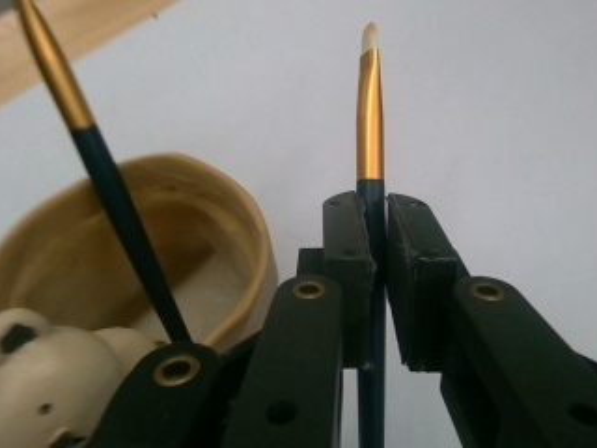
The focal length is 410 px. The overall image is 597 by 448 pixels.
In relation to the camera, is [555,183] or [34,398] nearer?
[34,398]

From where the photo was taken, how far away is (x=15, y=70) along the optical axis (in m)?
0.276

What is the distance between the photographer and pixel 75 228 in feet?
0.418

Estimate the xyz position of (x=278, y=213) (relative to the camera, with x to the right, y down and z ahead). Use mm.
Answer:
(-9, -5, 204)

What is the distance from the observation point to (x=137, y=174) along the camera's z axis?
0.423 ft

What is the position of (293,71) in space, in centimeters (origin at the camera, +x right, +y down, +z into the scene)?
(-0.2, -9.4, 24.9)

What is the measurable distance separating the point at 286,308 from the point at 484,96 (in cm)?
22.7

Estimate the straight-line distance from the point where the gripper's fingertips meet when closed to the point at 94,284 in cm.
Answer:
9.7

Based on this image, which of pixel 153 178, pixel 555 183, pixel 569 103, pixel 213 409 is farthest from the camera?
pixel 569 103

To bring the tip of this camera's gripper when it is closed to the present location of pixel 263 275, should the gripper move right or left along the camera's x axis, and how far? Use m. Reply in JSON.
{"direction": "left", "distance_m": 0.029}

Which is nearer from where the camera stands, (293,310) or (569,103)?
(293,310)

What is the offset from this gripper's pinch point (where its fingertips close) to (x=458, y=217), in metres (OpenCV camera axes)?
(0.063, -0.010, 0.091)

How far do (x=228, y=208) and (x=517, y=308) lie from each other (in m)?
0.091

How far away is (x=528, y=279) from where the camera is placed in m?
0.186

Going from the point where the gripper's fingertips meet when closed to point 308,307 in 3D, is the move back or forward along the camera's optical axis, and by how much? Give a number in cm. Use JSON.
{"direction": "back", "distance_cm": 4.3}

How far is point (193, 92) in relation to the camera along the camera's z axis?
241 mm

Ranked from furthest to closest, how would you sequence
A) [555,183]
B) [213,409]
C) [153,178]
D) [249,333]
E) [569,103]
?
[569,103] → [555,183] → [153,178] → [249,333] → [213,409]

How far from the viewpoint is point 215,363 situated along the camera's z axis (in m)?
0.061

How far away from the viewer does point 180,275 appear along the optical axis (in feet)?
0.612

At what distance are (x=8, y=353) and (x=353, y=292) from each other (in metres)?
0.062

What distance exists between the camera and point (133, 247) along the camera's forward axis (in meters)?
0.125

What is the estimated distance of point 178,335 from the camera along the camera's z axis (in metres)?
0.124

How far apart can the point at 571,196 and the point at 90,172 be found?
22.5 cm

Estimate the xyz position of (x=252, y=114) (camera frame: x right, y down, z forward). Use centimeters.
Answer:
(-2.5, -6.2, 23.3)

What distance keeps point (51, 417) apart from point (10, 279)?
56 mm

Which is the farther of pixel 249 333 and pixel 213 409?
pixel 249 333

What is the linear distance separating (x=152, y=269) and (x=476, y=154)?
0.593 ft
